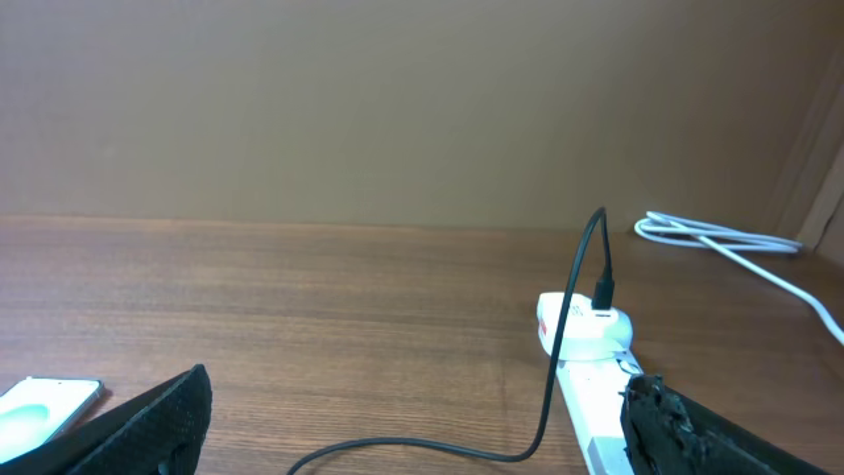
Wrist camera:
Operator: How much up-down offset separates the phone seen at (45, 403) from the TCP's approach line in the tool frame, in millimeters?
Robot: I'd say 173 mm down.
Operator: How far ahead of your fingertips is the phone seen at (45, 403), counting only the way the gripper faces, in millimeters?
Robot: Around 162 mm to go.
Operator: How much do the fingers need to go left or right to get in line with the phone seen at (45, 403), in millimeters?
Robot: 279 mm left, more or less.
